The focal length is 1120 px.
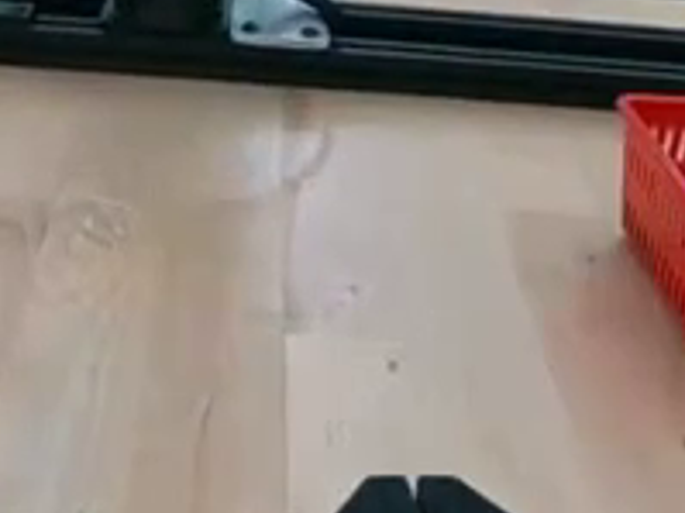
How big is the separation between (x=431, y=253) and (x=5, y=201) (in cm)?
17.5

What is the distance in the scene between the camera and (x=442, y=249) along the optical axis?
17.86 inches

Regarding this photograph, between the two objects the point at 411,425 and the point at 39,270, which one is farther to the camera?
the point at 39,270

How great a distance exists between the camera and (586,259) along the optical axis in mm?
459

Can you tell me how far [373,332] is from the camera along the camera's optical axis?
40.3 centimetres

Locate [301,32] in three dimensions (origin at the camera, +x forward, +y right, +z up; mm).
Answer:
(580, -22, 113)

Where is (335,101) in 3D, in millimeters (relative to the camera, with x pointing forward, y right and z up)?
(566, -4, 76)

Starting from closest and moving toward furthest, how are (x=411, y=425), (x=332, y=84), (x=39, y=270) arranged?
1. (x=411, y=425)
2. (x=39, y=270)
3. (x=332, y=84)

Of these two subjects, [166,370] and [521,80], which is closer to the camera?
[166,370]

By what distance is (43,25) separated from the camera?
560mm

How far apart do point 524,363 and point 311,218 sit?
0.382 feet

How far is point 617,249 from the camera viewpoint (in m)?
0.469

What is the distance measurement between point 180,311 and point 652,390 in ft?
0.552

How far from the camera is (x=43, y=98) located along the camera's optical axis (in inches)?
21.19

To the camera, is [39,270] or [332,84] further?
[332,84]

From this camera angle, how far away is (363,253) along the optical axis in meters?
0.448

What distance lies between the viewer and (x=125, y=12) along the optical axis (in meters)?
0.562

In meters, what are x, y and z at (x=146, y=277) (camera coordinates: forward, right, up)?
(0.418, -0.074, -0.008)

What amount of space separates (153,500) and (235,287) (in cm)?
11.5

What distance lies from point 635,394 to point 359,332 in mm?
98

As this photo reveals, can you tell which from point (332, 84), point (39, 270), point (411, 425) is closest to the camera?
point (411, 425)

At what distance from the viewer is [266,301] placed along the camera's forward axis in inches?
16.26
